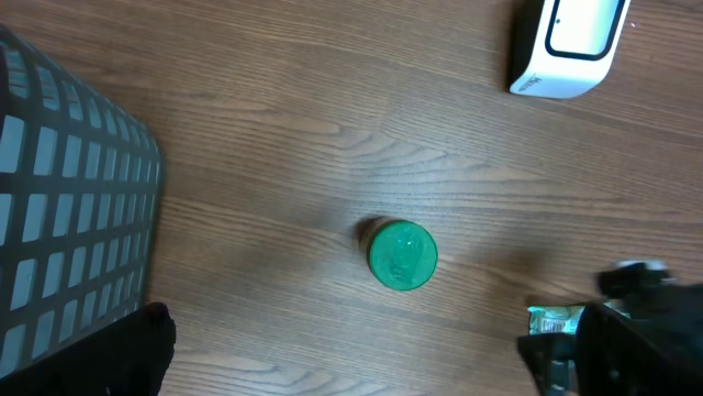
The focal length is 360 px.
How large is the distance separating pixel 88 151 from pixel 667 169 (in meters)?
0.609

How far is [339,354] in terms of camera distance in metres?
0.415

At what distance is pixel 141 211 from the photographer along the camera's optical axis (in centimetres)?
32.6

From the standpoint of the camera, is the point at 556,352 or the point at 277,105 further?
the point at 277,105

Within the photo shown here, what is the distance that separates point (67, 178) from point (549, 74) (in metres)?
0.432

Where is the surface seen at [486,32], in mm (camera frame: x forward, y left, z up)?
(430, -161, 202)

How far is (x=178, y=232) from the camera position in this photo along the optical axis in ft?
1.318

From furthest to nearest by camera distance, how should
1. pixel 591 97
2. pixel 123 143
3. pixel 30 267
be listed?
pixel 591 97
pixel 123 143
pixel 30 267

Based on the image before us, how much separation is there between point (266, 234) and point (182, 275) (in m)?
0.104

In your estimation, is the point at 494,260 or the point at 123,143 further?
the point at 494,260

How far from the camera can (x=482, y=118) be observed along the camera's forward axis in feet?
1.407

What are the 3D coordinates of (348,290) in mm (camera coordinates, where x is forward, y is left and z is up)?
(416, 5, -107)

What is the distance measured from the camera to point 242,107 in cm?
40.8

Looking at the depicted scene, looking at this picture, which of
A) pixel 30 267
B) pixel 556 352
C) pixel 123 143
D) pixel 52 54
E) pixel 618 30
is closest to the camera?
pixel 30 267

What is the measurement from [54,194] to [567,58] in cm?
45.2

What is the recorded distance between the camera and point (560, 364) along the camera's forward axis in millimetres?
301

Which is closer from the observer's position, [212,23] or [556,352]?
[556,352]

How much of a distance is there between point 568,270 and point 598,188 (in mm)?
108

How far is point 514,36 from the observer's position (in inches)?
17.02

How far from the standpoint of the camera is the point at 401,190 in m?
0.421

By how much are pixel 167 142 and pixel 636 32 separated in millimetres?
587

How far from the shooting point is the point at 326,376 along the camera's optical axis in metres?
0.413

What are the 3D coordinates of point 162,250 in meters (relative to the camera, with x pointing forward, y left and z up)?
(0.400, 0.216, -0.058)
